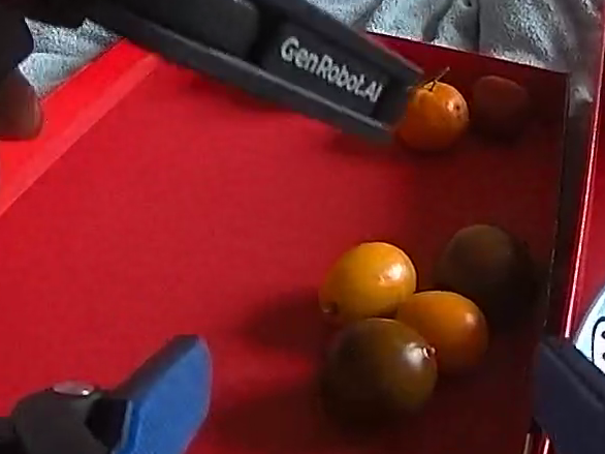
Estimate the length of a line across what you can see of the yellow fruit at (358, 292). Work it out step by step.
Actual span ≈ 3.5 cm
Edge pixels: (333, 316), (403, 251)
Apparent span = √((403 − 333)² + (316 − 251)²) = 96 px
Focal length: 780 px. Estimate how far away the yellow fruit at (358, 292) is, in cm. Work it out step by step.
Distance = focal length × actual span / apparent span = 780 × 3.5 / 96 = 28.4 cm
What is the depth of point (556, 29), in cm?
46.9
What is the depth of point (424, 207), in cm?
35.9
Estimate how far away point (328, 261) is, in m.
0.324
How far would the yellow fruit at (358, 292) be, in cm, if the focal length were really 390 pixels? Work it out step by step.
Distance = focal length × actual span / apparent span = 390 × 3.5 / 96 = 14.2 cm
